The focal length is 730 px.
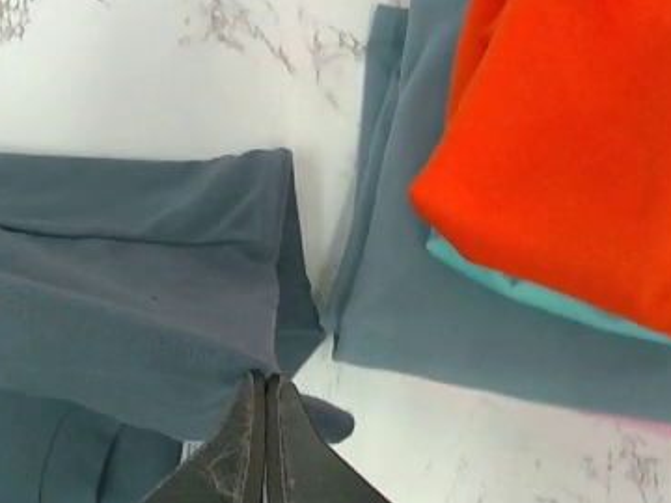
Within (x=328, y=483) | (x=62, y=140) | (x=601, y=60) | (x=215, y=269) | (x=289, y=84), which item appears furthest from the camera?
(x=289, y=84)

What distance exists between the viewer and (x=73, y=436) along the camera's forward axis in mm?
317

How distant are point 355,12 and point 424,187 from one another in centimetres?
16.4

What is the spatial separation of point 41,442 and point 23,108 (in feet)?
0.532

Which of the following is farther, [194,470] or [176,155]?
[176,155]

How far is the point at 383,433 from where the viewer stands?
356 mm

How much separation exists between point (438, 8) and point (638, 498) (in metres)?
0.265

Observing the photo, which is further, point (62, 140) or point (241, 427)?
point (62, 140)

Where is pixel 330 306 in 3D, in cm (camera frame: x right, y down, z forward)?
(-0.3, 2.5, 33.3)

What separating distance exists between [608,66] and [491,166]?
0.065 metres

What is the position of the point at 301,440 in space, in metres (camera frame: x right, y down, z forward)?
(-0.005, 0.028, 0.107)

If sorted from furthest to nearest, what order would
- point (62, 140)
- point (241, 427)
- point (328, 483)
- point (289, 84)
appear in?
point (289, 84) > point (62, 140) > point (241, 427) > point (328, 483)

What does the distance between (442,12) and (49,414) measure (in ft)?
0.857

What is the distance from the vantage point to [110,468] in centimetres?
32.1

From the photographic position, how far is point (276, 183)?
341 millimetres

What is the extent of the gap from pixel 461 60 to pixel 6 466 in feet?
0.879

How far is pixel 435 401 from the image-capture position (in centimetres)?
36.5

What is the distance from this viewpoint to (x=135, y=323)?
255 millimetres

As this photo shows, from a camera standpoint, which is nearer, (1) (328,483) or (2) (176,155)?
(1) (328,483)

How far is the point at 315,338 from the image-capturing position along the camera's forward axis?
0.351m

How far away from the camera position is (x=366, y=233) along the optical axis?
13.26 inches

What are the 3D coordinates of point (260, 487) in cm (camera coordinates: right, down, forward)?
(-1.0, 3.0, 8.9)

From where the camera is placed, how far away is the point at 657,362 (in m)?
0.314
